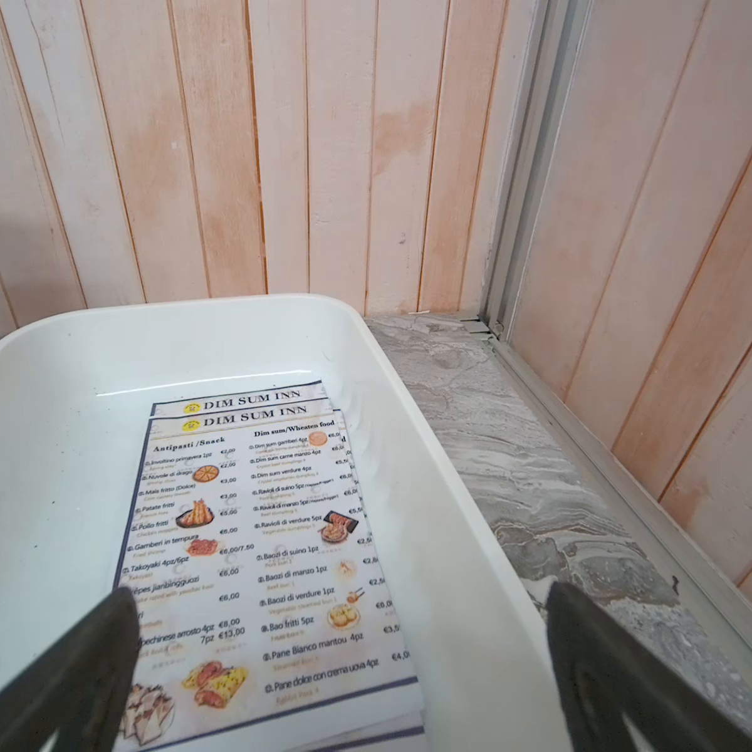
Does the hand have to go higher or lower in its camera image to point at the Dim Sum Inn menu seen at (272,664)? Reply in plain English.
For pointing at the Dim Sum Inn menu, the required shift in the wrist image is down.
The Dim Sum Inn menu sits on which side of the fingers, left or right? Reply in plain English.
Relative to the gripper, the Dim Sum Inn menu is on the left.
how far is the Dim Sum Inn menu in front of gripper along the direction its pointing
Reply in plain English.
Counting only the direction the gripper points, the Dim Sum Inn menu is ahead of the jaw tips by 2.0 inches.
